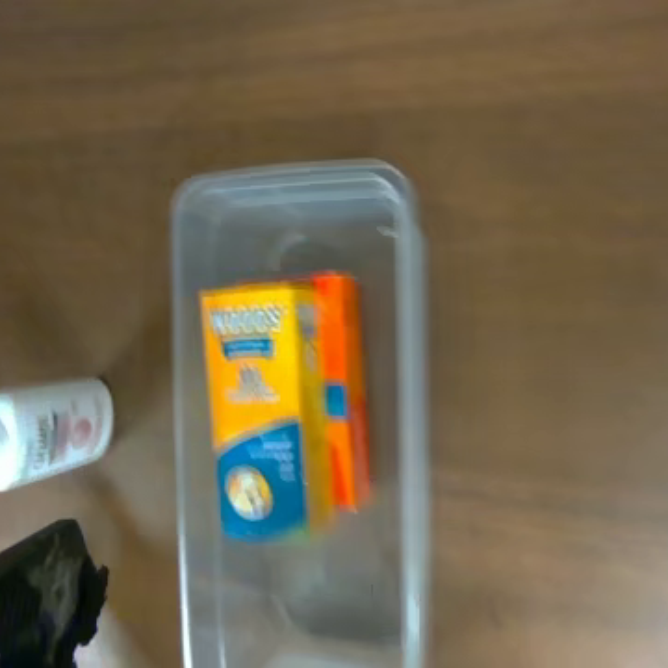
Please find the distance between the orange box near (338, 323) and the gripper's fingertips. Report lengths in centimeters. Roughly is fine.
Right now, the orange box is 27cm from the gripper tips.
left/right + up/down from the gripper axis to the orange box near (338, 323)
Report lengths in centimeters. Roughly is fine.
The alignment correction needed for the orange box near (338, 323) in the end effector's frame is 2cm left and 8cm down.
